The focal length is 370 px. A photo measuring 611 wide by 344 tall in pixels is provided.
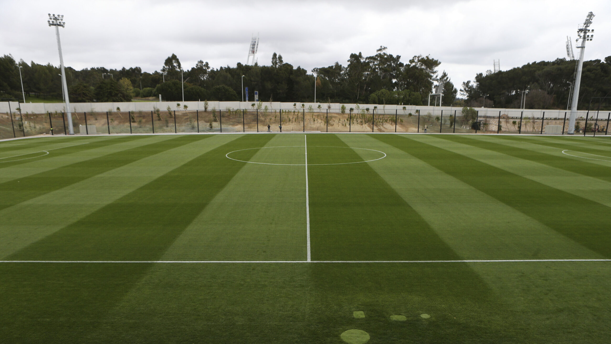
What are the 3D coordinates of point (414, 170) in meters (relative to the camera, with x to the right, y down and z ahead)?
(4.93, -0.08, 16.50)

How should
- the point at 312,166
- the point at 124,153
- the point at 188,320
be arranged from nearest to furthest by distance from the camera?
the point at 188,320 < the point at 312,166 < the point at 124,153

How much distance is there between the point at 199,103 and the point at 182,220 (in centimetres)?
6329

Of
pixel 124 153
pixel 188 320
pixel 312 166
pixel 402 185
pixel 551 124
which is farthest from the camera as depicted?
pixel 551 124

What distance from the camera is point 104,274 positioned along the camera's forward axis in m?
6.61

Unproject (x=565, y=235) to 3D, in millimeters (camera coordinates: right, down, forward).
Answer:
(6022, 1479, 8469)

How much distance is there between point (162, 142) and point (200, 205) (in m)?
19.8

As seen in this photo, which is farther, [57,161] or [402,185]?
[57,161]

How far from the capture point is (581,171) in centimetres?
1634

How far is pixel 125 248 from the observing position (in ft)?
25.6

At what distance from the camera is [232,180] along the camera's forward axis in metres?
14.3

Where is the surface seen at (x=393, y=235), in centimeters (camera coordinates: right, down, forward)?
(205, 147, 849)

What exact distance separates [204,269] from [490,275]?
519cm

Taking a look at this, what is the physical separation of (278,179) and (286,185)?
1189mm

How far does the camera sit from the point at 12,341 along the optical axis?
474 centimetres

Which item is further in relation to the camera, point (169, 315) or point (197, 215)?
point (197, 215)

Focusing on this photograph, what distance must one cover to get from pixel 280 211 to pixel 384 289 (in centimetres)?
487

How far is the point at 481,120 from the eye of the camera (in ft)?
179

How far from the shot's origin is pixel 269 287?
6129 millimetres

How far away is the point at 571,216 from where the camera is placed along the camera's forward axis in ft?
32.4

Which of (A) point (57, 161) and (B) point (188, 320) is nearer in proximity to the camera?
(B) point (188, 320)

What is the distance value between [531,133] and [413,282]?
44.4 metres

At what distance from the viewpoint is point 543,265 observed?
6.92m
